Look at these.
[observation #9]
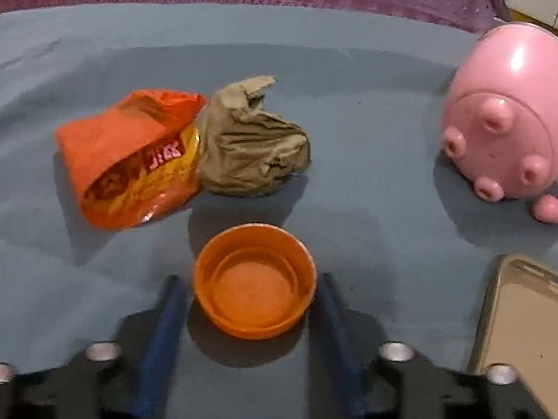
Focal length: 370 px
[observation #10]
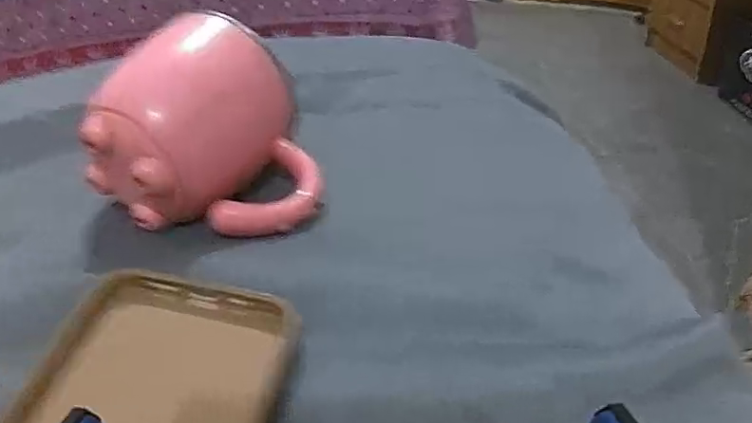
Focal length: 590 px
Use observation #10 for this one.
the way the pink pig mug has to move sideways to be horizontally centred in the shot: right.
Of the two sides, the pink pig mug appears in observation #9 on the right.
